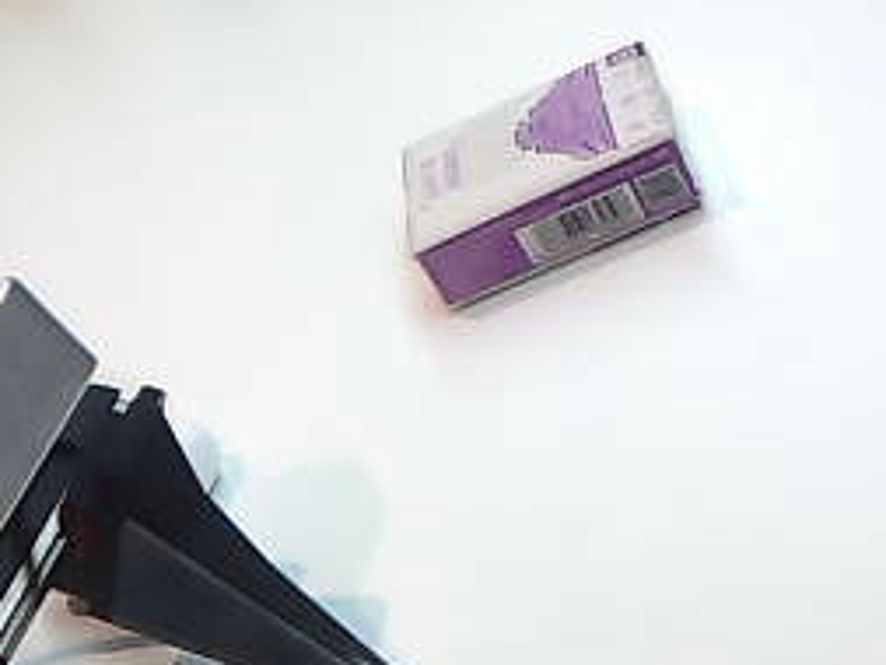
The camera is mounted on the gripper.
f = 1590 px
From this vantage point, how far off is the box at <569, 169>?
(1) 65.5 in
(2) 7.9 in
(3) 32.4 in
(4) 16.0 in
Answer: (4) 16.0 in
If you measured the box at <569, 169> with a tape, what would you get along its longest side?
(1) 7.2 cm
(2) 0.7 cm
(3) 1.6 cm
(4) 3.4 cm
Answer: (1) 7.2 cm
